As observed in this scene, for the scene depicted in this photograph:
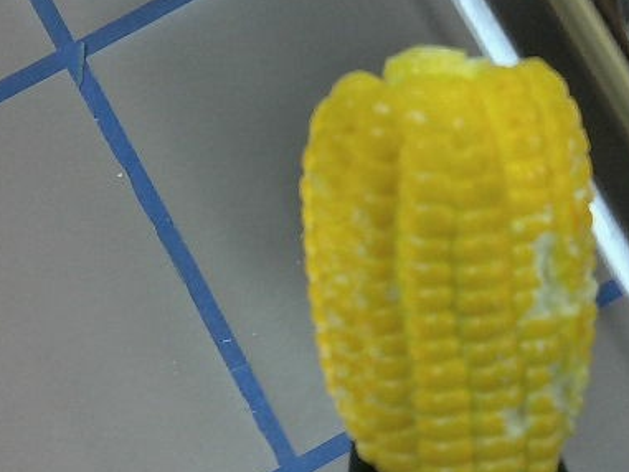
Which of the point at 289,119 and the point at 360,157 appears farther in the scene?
the point at 289,119

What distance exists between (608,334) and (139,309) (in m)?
0.239

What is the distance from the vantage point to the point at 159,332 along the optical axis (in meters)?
0.397

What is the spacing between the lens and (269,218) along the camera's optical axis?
39.4 cm

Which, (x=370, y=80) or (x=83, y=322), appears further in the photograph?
(x=83, y=322)

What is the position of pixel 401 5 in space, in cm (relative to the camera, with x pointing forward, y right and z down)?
(39.0, 4.5, -12.0)

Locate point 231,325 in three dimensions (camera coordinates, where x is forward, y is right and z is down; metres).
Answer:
(0.395, -0.041, 0.045)

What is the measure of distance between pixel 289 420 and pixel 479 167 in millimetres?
302

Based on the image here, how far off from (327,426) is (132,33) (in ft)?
0.733

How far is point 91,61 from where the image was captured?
15.73 inches

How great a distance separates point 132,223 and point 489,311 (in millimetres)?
307

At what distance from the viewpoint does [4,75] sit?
0.402 meters

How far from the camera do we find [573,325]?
0.119 meters

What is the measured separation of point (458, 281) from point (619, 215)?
30.0cm

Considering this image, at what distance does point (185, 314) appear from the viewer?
39.7cm

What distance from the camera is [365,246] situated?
0.386 feet

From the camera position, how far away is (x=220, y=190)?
1.298 ft

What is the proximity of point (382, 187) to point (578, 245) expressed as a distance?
0.108ft

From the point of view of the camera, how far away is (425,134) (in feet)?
0.368

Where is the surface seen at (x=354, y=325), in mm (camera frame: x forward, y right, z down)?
(122, 6, 14)

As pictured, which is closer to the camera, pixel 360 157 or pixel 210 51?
pixel 360 157
